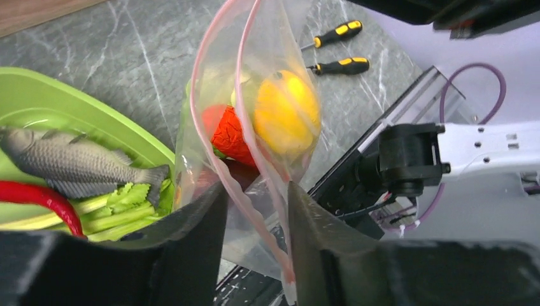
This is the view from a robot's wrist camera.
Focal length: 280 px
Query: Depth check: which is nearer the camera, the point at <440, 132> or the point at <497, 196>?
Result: point at <440, 132>
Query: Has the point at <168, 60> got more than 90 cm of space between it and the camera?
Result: No
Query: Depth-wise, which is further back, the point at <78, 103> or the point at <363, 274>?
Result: point at <78, 103>
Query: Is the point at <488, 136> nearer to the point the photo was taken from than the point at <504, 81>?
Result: Yes
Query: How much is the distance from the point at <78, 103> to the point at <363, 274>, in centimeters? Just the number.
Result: 37.4
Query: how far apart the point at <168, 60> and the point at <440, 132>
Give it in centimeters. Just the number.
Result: 39.3
